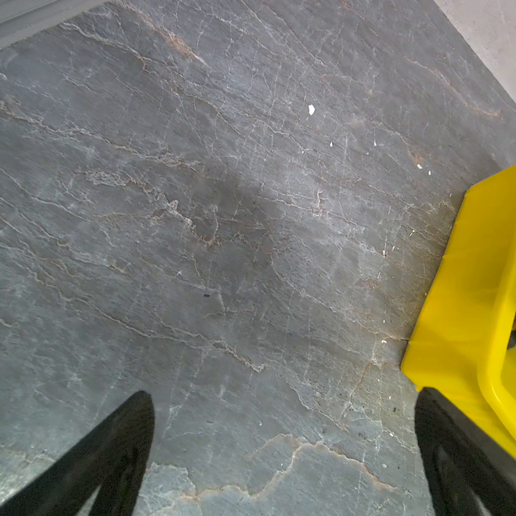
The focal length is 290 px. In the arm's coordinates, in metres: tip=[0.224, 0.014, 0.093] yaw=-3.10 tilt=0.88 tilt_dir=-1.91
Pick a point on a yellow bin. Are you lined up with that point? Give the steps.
Yellow bin: at (474, 325)
Going straight down, the gripper lands at: (221, 389)
Offset right in the image ≈ 0.156 m
Offset up in the image ≈ 0.034 m
Image right, in the arm's axes = (cos(yaw), sin(yaw)) = (cos(-3.10), sin(-3.10)) = (-0.999, -0.042)
Image up, in the arm's axes = (-sin(yaw), cos(yaw)) = (0.042, -0.999)
Move = offset right * image right + offset up * image up = 0.156 * (-0.999, -0.042) + 0.034 * (0.042, -0.999) = (-0.154, -0.041) m
New position = tip + move = (0.224, 0.014) + (-0.154, -0.041) = (0.070, -0.027) m
Length of the move = sqrt((-0.154)^2 + (-0.041)^2) = 0.159 m
Lined up (within 0.02 m)? 0.159 >= 0.02, so no
